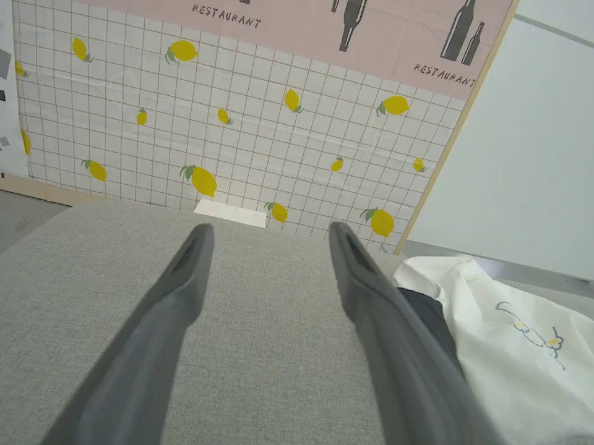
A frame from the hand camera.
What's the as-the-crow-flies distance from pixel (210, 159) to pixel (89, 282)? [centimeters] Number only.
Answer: 68.4
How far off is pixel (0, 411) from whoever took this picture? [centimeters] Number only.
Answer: 16.9
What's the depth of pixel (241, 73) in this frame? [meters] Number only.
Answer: 0.804
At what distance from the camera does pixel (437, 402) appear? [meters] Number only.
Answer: 0.070
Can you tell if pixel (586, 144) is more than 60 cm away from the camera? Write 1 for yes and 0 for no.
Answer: 1
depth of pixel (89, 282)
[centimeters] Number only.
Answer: 28.1
